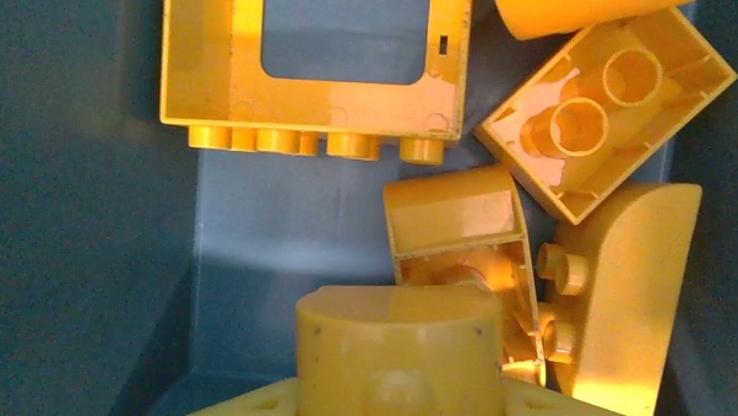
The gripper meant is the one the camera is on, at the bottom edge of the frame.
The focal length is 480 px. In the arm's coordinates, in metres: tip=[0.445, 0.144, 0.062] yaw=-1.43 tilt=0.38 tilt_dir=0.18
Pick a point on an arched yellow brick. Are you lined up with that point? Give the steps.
Arched yellow brick: at (456, 217)
Where the gripper would land: (401, 403)
Gap right in the image: about 0.014 m
Gap up in the image: about 0.034 m
Image right, in the arm's axes = (cos(yaw), sin(yaw)) = (cos(-1.43), sin(-1.43)) = (0.140, -0.990)
Image up, in the arm's axes = (-sin(yaw), cos(yaw)) = (0.990, 0.140)
Move = gap right * image right + gap up * image up = 0.014 * (0.140, -0.990) + 0.034 * (0.990, 0.140) = (0.036, -0.009) m
Goal = tip + move = (0.445, 0.144) + (0.036, -0.009) = (0.481, 0.135) m
Length of the move = sqrt(0.036^2 + (-0.009)^2) = 0.037 m
Lined up (within 0.02 m)? 0.037 >= 0.02, so no
